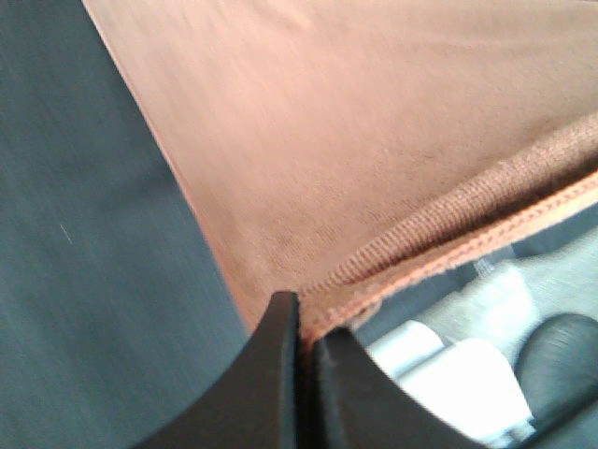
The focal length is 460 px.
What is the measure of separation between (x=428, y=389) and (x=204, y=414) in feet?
1.414

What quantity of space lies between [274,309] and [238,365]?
24mm

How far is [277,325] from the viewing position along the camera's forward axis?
0.097 metres

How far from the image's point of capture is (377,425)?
6.4 centimetres

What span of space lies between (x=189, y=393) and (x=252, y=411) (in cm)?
35.1

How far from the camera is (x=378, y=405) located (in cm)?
6.9

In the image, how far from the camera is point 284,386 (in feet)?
0.251

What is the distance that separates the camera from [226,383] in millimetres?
76

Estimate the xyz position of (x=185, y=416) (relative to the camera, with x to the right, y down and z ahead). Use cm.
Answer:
(-1.6, 3.0, 6.7)

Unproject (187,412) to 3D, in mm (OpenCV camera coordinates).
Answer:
(-16, 30, 66)

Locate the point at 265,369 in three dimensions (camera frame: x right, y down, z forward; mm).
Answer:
(-5, 29, 80)

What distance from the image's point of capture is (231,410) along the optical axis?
68 millimetres

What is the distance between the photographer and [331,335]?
93mm

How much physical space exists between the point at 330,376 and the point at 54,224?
352mm

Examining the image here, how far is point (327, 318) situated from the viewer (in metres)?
0.099

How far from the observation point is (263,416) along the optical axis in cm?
6.6

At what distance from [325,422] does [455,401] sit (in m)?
0.443

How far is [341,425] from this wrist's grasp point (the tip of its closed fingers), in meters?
0.057

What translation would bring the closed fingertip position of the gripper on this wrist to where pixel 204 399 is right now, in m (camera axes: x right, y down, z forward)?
(-0.014, -0.002, -0.051)
